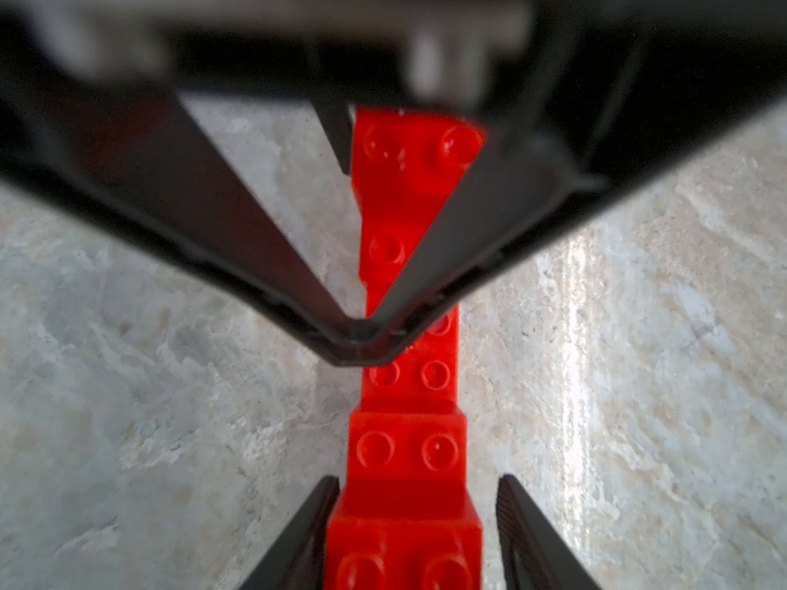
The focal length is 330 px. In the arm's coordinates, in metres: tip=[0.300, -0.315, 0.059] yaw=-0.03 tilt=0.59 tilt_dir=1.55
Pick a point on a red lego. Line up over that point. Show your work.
Red lego: pixel (406, 459)
Going straight down, the gripper lands at: (420, 487)
Gap right in the image ≈ -0.003 m
Gap up in the image ≈ 0.013 m
Image right, in the arm's axes = (cos(yaw), sin(yaw)) = (cos(-0.03), sin(-0.03)) = (1.000, -0.030)
Image up, in the arm's axes = (-sin(yaw), cos(yaw)) = (0.030, 1.000)
Move = gap right × image right + gap up × image up = -0.003 × (1.000, -0.030) + 0.013 × (0.030, 1.000) = (-0.003, 0.013) m
New position = tip + move = (0.300, -0.315) + (-0.003, 0.013) = (0.297, -0.302) m
Distance to move = √((-0.003)² + 0.013²) = 0.013 m
Lined up to begin with (within 0.02 m)? 0.013 < 0.02, so yes
